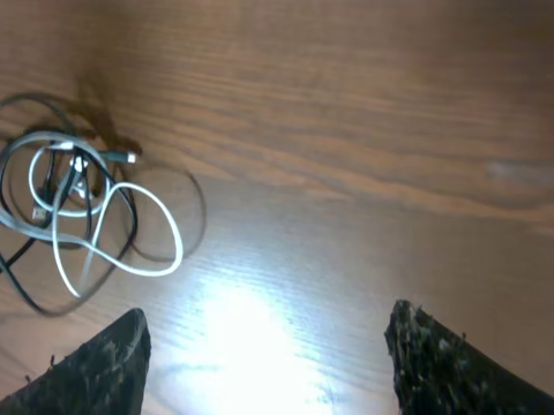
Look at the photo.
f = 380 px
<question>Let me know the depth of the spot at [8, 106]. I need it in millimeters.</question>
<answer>380 millimeters</answer>
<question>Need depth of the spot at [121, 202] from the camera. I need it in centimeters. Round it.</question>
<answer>37 centimeters</answer>
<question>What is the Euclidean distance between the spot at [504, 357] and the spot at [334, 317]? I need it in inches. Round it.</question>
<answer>6 inches</answer>
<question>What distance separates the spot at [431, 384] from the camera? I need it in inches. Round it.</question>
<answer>3 inches</answer>
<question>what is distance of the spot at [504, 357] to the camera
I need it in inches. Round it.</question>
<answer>13 inches</answer>
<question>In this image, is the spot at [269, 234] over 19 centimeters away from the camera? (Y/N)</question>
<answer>Y</answer>
